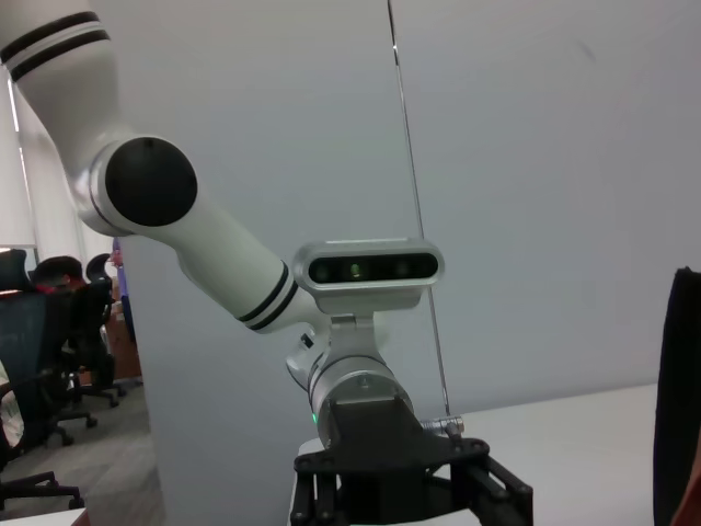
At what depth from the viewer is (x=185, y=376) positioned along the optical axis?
2.782 feet

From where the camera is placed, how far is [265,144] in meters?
0.808

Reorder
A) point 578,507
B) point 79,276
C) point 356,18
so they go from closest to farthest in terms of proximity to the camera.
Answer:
point 578,507 < point 356,18 < point 79,276

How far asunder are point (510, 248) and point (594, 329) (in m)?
0.148

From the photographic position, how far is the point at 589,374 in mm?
844

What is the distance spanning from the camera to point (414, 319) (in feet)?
2.722

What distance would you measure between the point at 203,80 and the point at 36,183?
4.263 metres

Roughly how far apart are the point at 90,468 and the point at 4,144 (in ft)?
7.989

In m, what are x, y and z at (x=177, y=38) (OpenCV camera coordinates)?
(-0.215, -0.270, 0.798)

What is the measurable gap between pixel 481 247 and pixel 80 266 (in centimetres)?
352.6

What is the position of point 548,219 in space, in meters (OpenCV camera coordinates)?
(0.236, -0.056, 0.827)

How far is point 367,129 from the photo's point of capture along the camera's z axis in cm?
81.0

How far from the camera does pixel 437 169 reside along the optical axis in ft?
2.677

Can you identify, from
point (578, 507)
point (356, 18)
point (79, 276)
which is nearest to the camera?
point (578, 507)

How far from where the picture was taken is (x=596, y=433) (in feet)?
2.294

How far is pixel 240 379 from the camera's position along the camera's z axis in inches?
33.41

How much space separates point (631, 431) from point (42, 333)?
121.64 inches

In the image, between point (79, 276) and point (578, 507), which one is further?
point (79, 276)

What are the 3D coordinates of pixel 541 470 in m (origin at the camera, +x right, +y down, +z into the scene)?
(0.172, 0.193, 0.626)

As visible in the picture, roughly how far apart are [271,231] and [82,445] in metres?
3.064

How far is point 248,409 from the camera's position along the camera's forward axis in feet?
2.794

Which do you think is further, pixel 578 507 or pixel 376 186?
pixel 376 186

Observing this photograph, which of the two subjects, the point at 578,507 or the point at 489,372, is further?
the point at 489,372
